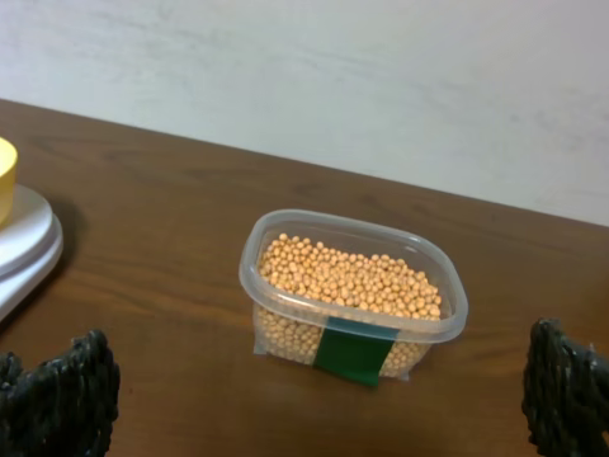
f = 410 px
How far does the point at <111, 196> lie from the point of view of this shot in inches? A rough figure will do. Say it as you would aloud.
eighteen inches

what is distance of the point at <55, 20> to the camera
In inches, please. A rough figure will do. Say it as you would aloud.
twenty-one inches

Find out if the point at <302, 397> is farther than 5 inches from the camera
yes

Is the point at <369, 272> more in the foreground than the point at <338, 136>?
yes

How much is the distance from the point at <111, 196> to the point at <369, 272> in inches? A rough figure will do. Say it as you would aloud.
twelve inches

